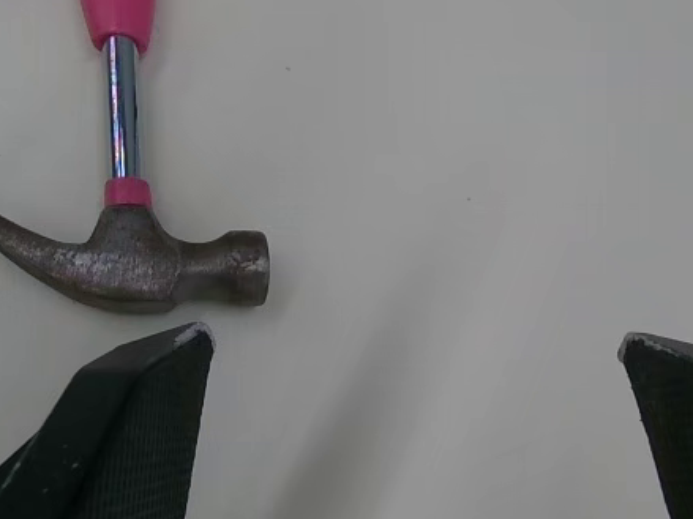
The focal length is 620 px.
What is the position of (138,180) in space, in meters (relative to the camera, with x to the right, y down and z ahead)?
(-0.054, -0.020, 0.164)

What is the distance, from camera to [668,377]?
85mm

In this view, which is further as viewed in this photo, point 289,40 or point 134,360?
point 289,40

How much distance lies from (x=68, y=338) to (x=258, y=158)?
7.4cm

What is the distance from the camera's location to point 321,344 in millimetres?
177

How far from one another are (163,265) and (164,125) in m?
0.050

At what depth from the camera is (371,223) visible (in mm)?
195

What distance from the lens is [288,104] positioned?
19.9 cm

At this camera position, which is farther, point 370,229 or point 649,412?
point 370,229

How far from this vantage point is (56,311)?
0.158 meters

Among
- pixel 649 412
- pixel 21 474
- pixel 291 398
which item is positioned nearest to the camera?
pixel 21 474

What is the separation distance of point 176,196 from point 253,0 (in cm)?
7.6

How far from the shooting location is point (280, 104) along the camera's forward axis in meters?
0.198

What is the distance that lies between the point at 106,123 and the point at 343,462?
0.117m

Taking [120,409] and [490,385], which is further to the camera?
[490,385]

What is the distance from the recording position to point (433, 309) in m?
0.192

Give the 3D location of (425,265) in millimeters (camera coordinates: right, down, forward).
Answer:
(25, 2, 197)

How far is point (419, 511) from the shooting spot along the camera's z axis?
0.169 metres

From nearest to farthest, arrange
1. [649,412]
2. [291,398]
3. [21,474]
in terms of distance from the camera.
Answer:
1. [21,474]
2. [649,412]
3. [291,398]

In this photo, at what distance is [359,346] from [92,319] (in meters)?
0.073

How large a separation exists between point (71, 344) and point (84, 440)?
103mm

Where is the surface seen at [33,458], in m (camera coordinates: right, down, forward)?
(-0.031, 0.020, 0.061)

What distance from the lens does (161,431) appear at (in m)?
0.077
